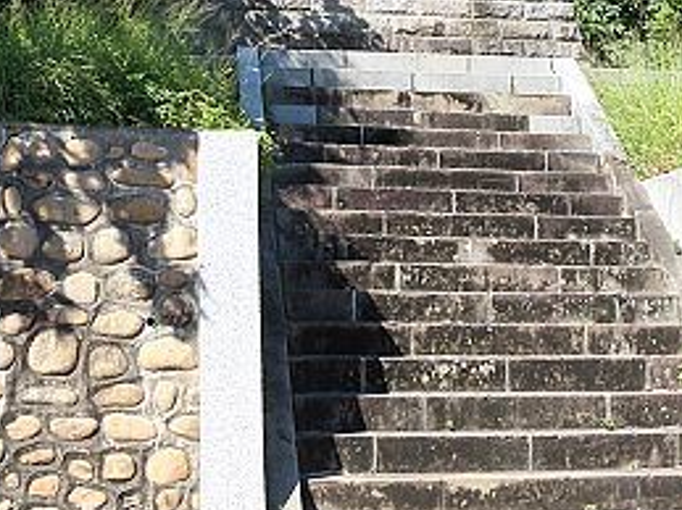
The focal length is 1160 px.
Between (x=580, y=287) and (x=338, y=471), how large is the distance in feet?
6.59

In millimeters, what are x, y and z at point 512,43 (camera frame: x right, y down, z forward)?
(1589, -1970, 10619)

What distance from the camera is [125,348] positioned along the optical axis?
5.32 meters

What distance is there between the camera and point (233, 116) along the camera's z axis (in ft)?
21.7

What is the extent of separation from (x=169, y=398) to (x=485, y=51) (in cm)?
623

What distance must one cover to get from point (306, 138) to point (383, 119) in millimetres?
741

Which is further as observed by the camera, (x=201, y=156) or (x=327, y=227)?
(x=327, y=227)

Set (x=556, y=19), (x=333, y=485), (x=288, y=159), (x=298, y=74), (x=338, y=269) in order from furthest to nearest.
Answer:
(x=556, y=19) → (x=298, y=74) → (x=288, y=159) → (x=338, y=269) → (x=333, y=485)

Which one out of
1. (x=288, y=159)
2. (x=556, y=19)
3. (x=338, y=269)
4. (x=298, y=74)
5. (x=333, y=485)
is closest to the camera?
(x=333, y=485)

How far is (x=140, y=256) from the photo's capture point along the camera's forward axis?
17.8ft

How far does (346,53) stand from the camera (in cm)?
960

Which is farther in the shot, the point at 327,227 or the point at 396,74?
the point at 396,74

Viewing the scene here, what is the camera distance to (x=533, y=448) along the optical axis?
18.6ft

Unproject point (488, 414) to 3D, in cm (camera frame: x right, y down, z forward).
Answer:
(74, 79, 582)

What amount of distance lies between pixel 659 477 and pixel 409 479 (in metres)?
1.21

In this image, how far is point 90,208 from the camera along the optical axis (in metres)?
5.44

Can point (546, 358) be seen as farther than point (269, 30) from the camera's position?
No

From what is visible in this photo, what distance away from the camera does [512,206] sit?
7.39 meters

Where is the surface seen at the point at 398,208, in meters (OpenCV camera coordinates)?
(0.37, -0.29, 7.30)

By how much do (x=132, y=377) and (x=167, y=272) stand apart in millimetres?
499

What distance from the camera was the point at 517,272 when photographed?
673 centimetres

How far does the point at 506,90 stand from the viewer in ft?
30.9

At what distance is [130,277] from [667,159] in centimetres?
400
